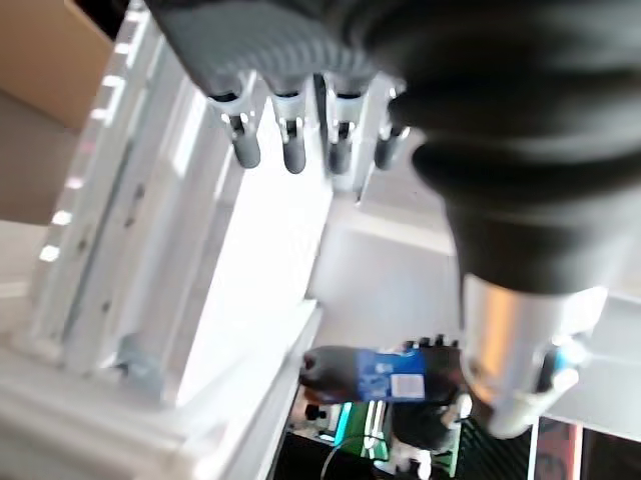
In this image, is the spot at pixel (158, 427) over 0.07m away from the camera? yes
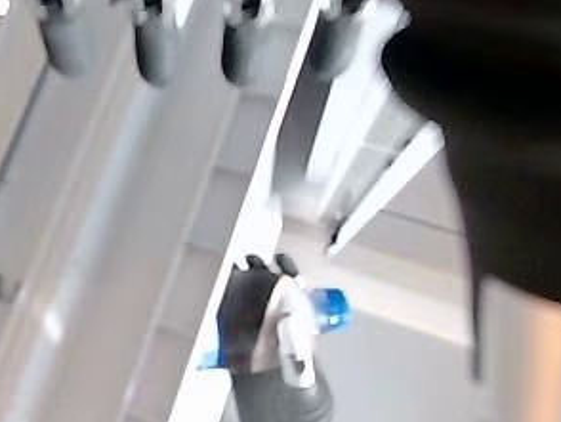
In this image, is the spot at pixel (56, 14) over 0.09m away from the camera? yes
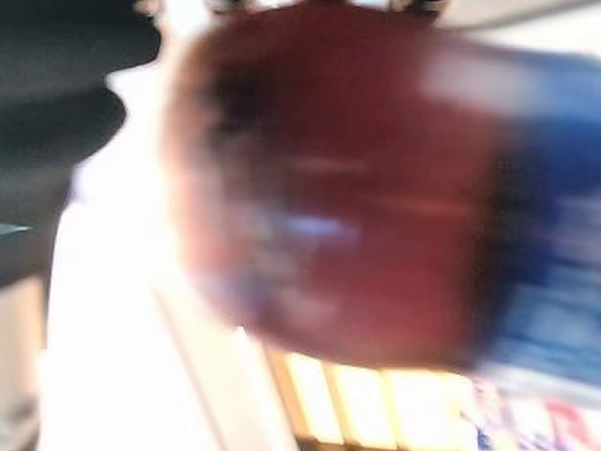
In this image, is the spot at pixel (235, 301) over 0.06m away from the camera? yes
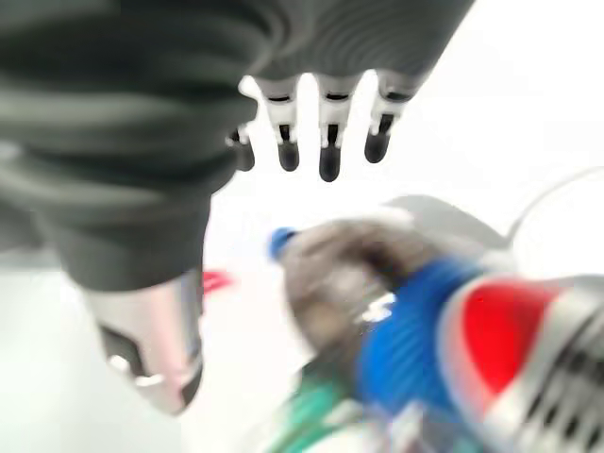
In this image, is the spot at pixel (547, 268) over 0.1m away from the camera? yes
